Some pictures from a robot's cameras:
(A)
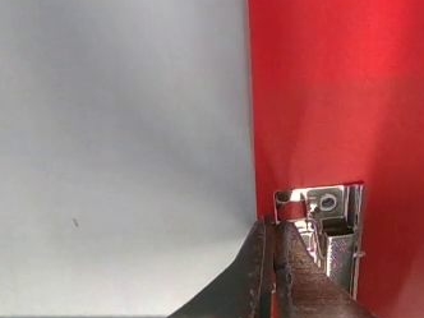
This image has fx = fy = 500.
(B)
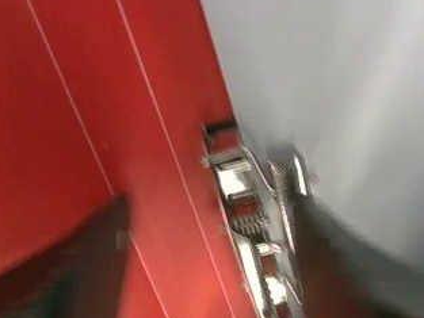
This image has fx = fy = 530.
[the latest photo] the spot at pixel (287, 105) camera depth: 14.5 centimetres
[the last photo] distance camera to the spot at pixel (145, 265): 15.4 centimetres
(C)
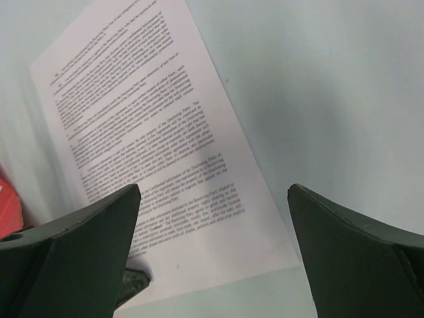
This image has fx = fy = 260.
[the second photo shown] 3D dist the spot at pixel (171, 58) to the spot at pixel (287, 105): 3.5 centimetres
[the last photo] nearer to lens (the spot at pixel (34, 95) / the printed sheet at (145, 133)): the printed sheet at (145, 133)
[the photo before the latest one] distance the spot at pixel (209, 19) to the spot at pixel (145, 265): 7.2 centimetres
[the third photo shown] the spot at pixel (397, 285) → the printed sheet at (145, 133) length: 23.4 centimetres
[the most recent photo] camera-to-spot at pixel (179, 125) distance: 24.7 centimetres
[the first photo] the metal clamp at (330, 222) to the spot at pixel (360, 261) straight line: 2.1 centimetres
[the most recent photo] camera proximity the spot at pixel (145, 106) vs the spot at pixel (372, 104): the spot at pixel (372, 104)
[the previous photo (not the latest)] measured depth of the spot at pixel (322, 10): 13.4 centimetres
